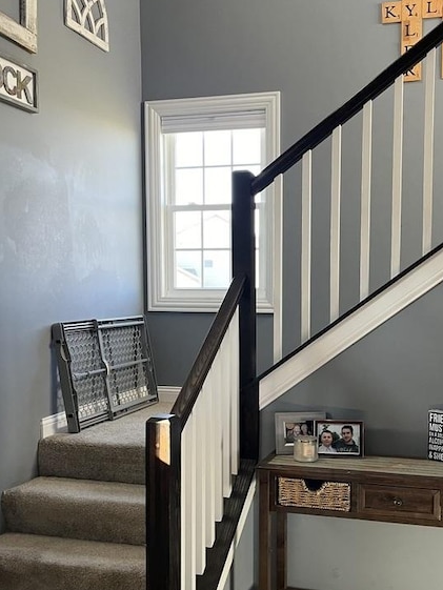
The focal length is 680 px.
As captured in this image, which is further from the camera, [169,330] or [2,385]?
[169,330]

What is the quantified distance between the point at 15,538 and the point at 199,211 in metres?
2.34

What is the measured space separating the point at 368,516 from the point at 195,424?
0.76 metres

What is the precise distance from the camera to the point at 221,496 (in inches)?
107

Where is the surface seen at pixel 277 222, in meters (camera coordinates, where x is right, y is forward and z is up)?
(0.24, 2.93, 0.31)

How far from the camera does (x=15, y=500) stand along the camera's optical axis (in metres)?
3.13

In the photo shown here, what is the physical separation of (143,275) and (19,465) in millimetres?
1624

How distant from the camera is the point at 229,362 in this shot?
111 inches

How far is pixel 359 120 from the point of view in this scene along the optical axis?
397 centimetres

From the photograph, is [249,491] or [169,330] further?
[169,330]

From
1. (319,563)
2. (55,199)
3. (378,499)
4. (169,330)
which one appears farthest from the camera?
(169,330)

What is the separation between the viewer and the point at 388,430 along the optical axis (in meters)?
2.79

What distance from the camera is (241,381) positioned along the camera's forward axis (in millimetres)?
2966

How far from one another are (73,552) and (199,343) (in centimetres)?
180

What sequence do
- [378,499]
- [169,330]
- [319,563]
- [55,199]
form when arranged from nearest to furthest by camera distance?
[378,499], [319,563], [55,199], [169,330]

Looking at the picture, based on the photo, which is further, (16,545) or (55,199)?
(55,199)

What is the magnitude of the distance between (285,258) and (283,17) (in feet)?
4.75

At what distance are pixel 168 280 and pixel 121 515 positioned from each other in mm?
1911

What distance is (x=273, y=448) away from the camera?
2979mm

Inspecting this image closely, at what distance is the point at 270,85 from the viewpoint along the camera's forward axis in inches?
167

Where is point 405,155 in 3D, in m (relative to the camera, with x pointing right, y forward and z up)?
(1.06, 3.92, 0.80)

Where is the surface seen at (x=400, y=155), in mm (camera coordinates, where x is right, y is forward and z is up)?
(695, 2646, 542)

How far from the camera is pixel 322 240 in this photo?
407 cm
